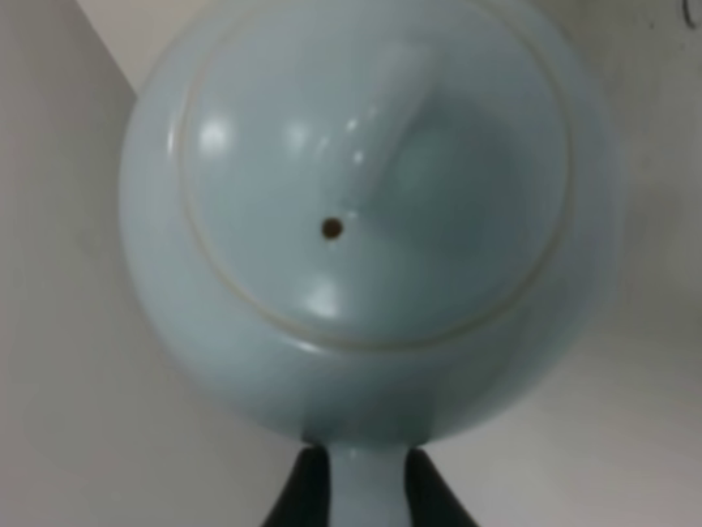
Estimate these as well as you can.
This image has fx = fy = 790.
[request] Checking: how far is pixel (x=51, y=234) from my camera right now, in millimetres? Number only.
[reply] 320
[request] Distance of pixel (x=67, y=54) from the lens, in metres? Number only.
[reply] 0.324
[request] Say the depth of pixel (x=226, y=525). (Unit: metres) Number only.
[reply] 0.325
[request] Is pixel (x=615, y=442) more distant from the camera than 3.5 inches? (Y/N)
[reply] Y.
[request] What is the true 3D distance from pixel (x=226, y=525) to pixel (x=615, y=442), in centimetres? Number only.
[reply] 17.4
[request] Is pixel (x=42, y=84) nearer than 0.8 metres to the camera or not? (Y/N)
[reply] Y.
